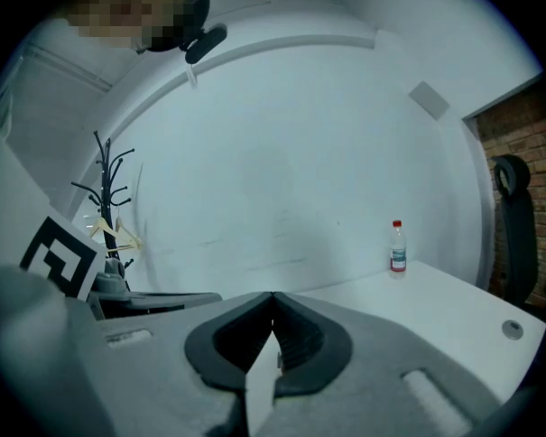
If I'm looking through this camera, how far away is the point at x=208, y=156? Approximately 59 cm.
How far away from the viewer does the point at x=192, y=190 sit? Maybe 60 cm.
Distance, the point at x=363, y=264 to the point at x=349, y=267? ~6 cm
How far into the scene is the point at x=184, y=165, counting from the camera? The depth is 61 cm.
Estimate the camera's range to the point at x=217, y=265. It's roughly 59 cm from the lens.
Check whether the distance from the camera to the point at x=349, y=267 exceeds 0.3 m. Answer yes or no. yes
